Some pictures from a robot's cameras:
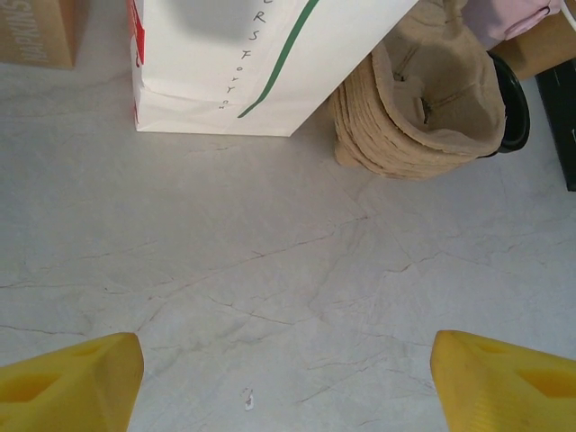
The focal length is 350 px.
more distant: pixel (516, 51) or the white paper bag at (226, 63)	Pixel (516, 51)
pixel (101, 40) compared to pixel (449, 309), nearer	Pixel (101, 40)
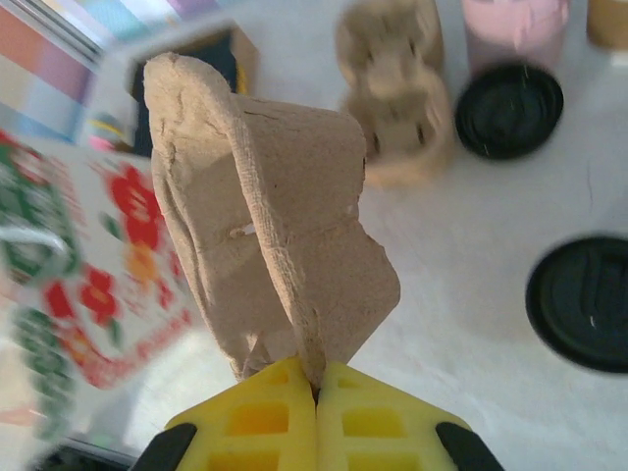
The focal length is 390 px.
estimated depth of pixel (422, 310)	37.8 centimeters
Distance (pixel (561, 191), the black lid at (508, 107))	9.4 centimeters
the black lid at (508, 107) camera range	36.7 centimeters
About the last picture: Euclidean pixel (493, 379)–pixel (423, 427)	32.2 centimeters
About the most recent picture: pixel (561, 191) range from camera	35.4 centimeters
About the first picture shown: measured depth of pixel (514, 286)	34.1 centimeters
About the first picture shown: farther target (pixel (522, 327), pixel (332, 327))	Pixel (522, 327)
